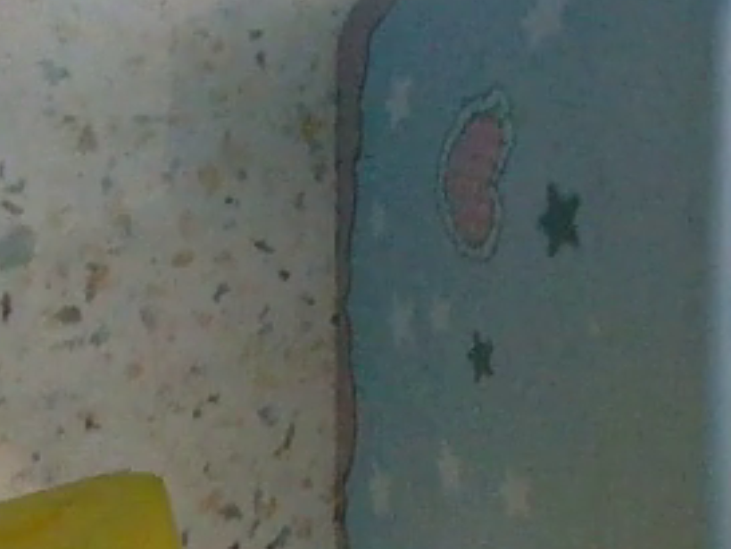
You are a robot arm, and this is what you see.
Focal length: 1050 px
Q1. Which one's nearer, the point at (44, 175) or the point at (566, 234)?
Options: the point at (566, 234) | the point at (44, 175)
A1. the point at (566, 234)

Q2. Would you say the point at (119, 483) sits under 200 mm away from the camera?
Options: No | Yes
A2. Yes

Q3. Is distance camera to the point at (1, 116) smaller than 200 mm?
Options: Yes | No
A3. Yes

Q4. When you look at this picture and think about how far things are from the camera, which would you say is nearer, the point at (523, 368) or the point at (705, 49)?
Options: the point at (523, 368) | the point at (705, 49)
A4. the point at (705, 49)

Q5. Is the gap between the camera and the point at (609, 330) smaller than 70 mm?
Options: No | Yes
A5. No

